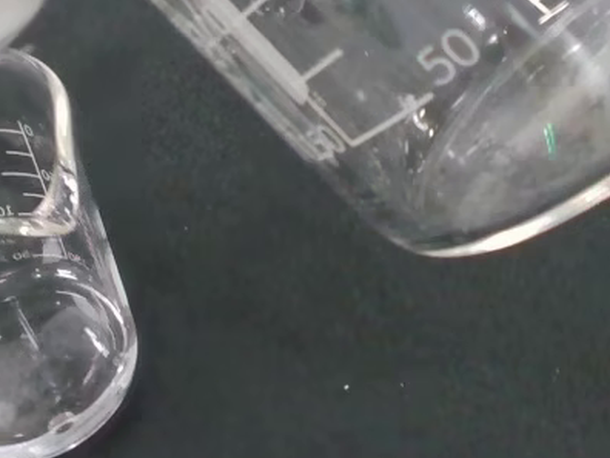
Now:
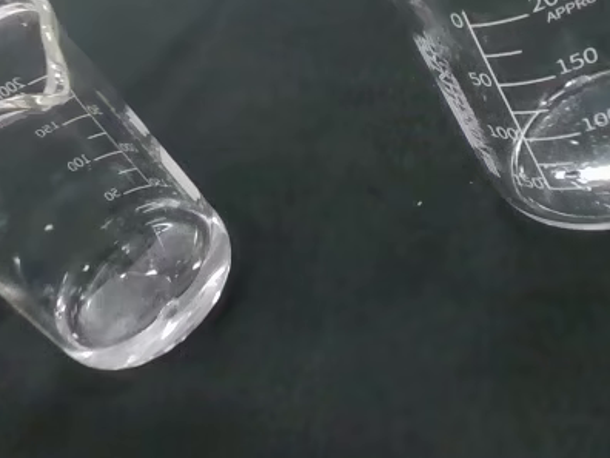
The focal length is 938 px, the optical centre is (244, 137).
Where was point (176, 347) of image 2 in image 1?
[58, 457]
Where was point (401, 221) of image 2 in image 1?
[326, 398]
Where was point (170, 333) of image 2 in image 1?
[55, 444]
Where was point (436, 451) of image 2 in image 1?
out of view
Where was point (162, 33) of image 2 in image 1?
[90, 31]
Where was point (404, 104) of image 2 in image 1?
[348, 253]
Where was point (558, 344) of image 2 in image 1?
out of view
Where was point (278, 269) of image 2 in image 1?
[185, 402]
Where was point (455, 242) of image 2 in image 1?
[379, 449]
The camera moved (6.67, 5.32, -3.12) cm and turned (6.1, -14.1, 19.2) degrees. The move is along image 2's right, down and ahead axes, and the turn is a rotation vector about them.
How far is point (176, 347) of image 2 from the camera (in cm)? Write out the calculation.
Same point in image 1: (58, 457)
Lens distortion: small
With the camera's turn undone = (58, 457) rotated by (-6.1, 14.1, -19.2) degrees = (421, 577)
Shift in x = 421 - 176 = 245 px
Pixels from centre = 421 - 244 = 177 px
Depth = (focal length * move right - pixels from centre * move ahead) / shift = (938 * 6.67 - 177 * (-3.12)) / 245 = (6256.46 - (-552.24)) / 245 = 6808.7 / 245 = 27.8 cm
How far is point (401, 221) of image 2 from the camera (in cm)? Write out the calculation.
Same point in image 1: (326, 398)
Lens distortion: small
With the camera's turn undone = (326, 398) rotated by (-6.1, 14.1, -19.2) degrees = (682, 442)
Shift in x = 682 - 401 = 281 px
Pixels from centre = 682 - 244 = 438 px
Depth = (focal length * move right - pixels from centre * move ahead) / shift = (938 * 6.67 - 438 * (-3.12)) / 281 = (6256.46 - (-1366.56)) / 281 = 7623.02 / 281 = 27.1 cm
